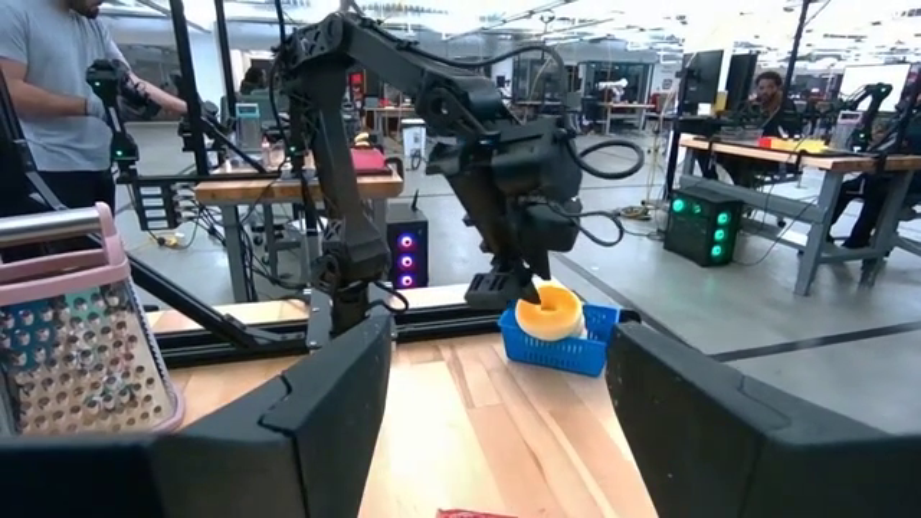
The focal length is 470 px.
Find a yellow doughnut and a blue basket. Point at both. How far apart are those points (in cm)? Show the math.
Yellow doughnut: at (551, 321), depth ≈ 61.0 cm
Blue basket: at (577, 354), depth ≈ 60.5 cm
Difference in the image plane ≈ 5.4 cm
Depth difference = 61.0 − 60.5 = 0.5 cm
Straight-line distance = √(difference in the image plane² + depth difference²) = √(5.4² + 0.5²) = 5.4 cm
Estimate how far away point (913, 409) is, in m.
1.874
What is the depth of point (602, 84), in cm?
502.1
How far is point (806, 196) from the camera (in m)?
3.045
